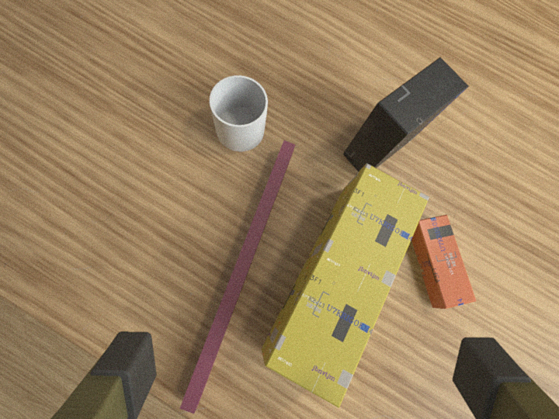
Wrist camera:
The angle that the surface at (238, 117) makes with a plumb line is 90 deg.
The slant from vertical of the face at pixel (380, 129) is 0 deg.
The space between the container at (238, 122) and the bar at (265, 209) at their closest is 1.8 cm.
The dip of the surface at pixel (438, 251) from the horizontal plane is 0 deg.
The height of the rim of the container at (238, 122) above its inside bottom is 3.8 cm.
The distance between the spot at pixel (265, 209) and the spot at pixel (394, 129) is 10.1 cm.
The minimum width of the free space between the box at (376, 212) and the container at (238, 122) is 7.7 cm.
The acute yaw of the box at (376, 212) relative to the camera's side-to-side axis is 62 deg.
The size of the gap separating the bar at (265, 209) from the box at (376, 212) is 2.7 cm.
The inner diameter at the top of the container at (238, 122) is 3.8 cm.
